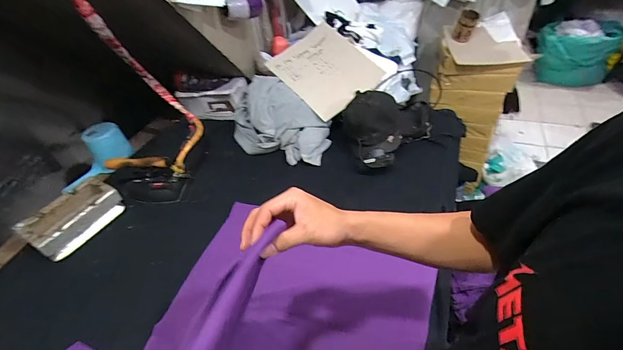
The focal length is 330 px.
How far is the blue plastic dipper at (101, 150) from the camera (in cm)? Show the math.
Edges: (62, 192), (133, 148)
Actual size parallel to the image plane ≈ 28.7 cm
Apparent size = √((133 - 62)² + (192 - 148)²) = 84 px
Distance from the camera = focal length · actual size / apparent size = 330 · 28.7 / 84 = 112.8 cm
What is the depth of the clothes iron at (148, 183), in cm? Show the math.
Edges: (114, 181), (188, 180)
Actual size parallel to the image plane ≈ 21.7 cm
Apparent size = √((188 - 114)² + (181 - 180)²) = 74 px
Distance from the camera = focal length · actual size / apparent size = 330 · 21.7 / 74 = 96.8 cm
